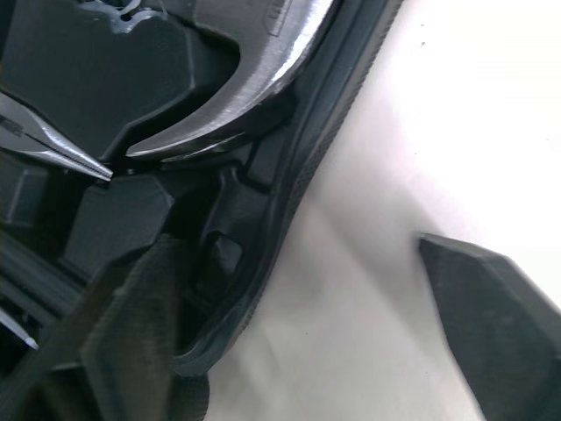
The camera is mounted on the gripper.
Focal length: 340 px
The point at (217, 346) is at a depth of 0.095 meters.
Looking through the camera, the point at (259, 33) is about 0.086 meters away.
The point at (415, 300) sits 0.107 meters from the camera.
